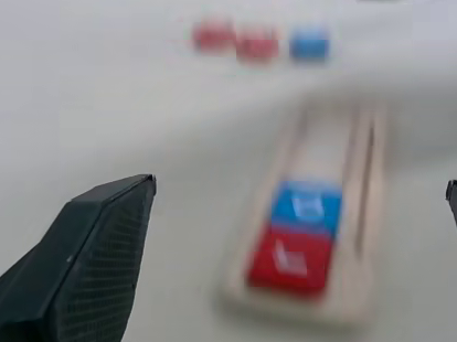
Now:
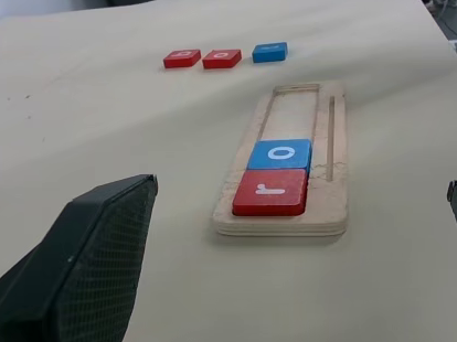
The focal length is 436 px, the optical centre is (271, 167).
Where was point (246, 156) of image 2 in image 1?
[267, 200]
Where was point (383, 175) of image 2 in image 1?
[414, 254]
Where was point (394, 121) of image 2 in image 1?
[434, 176]
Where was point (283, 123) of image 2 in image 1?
[313, 160]
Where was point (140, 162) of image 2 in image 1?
hidden
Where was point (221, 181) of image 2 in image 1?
[239, 228]
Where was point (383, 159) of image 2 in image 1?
[416, 229]
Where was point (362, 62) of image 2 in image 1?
[407, 80]
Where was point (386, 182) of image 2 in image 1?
[416, 265]
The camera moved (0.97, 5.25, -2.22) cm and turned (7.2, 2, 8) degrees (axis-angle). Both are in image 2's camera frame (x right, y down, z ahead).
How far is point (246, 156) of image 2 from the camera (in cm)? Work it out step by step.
Same point in image 1: (267, 200)
Lens distortion: small
Without the rotation = (267, 200) rotated by (-7.2, -2, -8) degrees = (260, 257)
Disparity in y = 257 - 156 = 101 px
Pixels from centre = 257 - 167 = 90 px
Depth = (focal length * move down - pixels from centre * move ahead) / disparity = (436 * 5.25 - 90 * (-2.22)) / 101 = (2289 - (-199.8)) / 101 = 2488.8 / 101 = 24.6 cm
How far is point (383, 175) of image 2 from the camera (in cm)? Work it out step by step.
Same point in image 1: (414, 254)
Lens distortion: small
Without the rotation = (414, 254) rotated by (-7.2, -2, -8) degrees = (416, 291)
Disparity in y = 291 - 175 = 116 px
Pixels from centre = 291 - 167 = 124 px
Depth = (focal length * move down - pixels from centre * move ahead) / disparity = (436 * 5.25 - 124 * (-2.22)) / 116 = (2289 - (-275.28)) / 116 = 2564.28 / 116 = 22.1 cm
